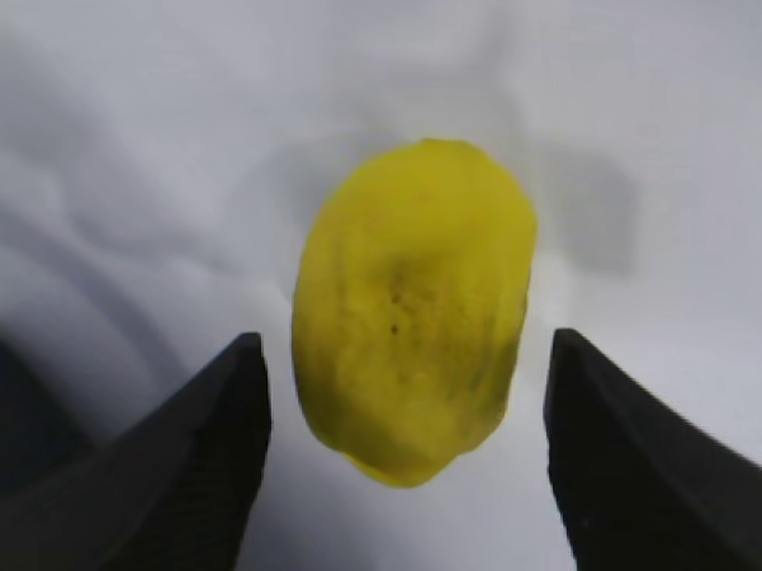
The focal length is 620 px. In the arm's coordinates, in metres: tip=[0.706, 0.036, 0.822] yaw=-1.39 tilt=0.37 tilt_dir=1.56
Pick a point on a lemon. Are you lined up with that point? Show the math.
Lemon: at (412, 306)
Where the gripper would land: (402, 373)
Offset right in the picture ≈ 0.006 m
Offset up in the picture ≈ 0.021 m
Picture right, in the arm's axes = (cos(yaw), sin(yaw)) = (cos(-1.39), sin(-1.39)) = (0.180, -0.984)
Picture up, in the arm's axes = (-sin(yaw), cos(yaw)) = (0.984, 0.180)
Move = offset right × picture right + offset up × picture up = 0.006 × (0.180, -0.984) + 0.021 × (0.984, 0.180) = (0.022, -0.002) m
Target = tip + move = (0.706, 0.036) + (0.022, -0.002) = (0.728, 0.034) m
Distance to move = √(0.022² + (-0.002)²) = 0.022 m
Lined up (within 0.02 m)? 0.022 ≥ 0.02, so no
